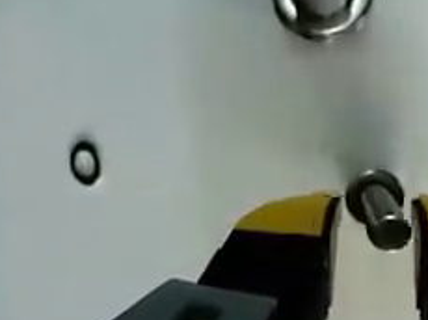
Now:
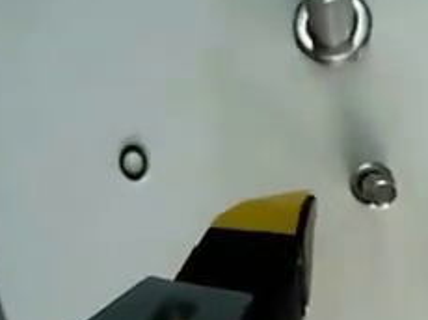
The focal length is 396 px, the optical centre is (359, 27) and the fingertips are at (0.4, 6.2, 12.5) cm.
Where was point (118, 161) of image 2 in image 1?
[69, 161]
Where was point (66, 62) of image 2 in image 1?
[20, 45]
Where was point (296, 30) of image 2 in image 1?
out of view
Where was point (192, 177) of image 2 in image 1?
[156, 182]
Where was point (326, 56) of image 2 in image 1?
[316, 30]
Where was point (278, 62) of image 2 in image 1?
[255, 39]
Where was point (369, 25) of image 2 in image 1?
out of view
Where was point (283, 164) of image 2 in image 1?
[263, 166]
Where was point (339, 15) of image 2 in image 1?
out of view
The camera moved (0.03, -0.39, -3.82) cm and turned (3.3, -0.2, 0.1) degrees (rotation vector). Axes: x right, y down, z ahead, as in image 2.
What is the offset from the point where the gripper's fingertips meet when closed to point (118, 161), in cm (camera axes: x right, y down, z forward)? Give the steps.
Same point in image 1: (69, 161)
Lens distortion: too large to triangulate
Depth by eye ≈ 16.9 cm
Right of the camera ≈ -12.5 cm
Down from the camera ≈ 6.9 cm
Offset = (right, down, depth) − fingertips = (-12.5, 6.9, 16.9) − (0.4, 6.2, 12.5) = (-12.9, 0.7, 4.4) cm
If I closed now, would that point be between the fingertips? no
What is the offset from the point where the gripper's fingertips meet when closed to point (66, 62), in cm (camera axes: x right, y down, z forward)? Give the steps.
Same point in image 1: (20, 45)
Lens distortion: too large to triangulate
Depth by eye ≈ 18.5 cm
Right of the camera ≈ -17.2 cm
Down from the camera ≈ 2.1 cm
Offset = (right, down, depth) − fingertips = (-17.2, 2.1, 18.5) − (0.4, 6.2, 12.5) = (-17.6, -4.1, 6.0) cm
If I closed now, would that point be between the fingertips? no
